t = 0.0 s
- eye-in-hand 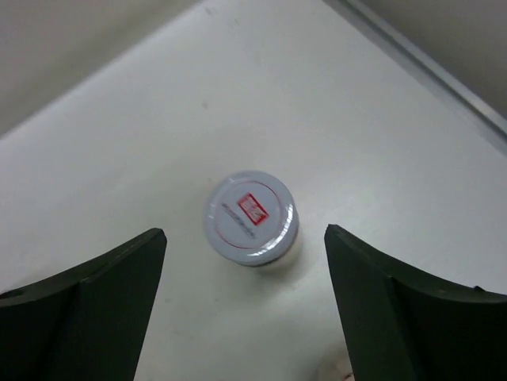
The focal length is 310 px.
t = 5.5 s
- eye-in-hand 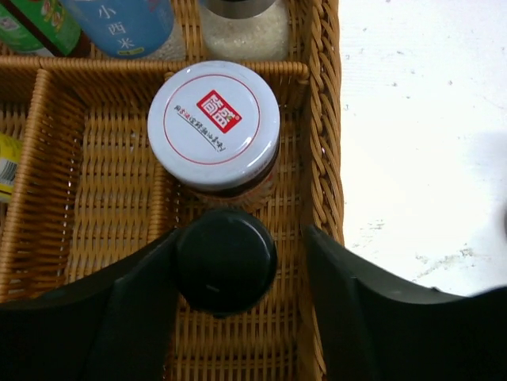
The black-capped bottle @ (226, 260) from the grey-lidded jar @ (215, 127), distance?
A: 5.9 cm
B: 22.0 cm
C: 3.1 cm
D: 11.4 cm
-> A
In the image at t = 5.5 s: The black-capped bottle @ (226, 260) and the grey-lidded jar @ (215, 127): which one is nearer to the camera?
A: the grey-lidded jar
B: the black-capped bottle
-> B
